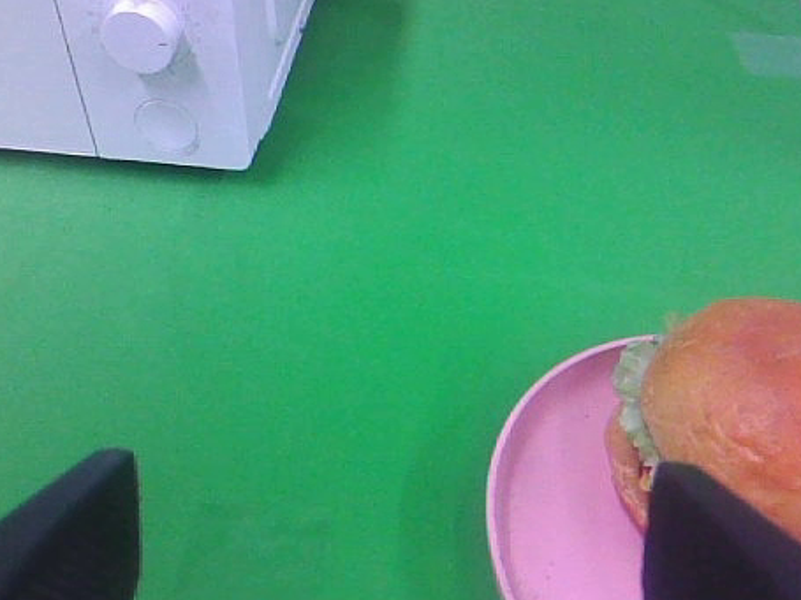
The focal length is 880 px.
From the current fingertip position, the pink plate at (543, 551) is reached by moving 2 inches right, 6 inches down and 8 inches forward.
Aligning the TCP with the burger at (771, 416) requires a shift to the right.
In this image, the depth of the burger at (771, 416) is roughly 12 inches.
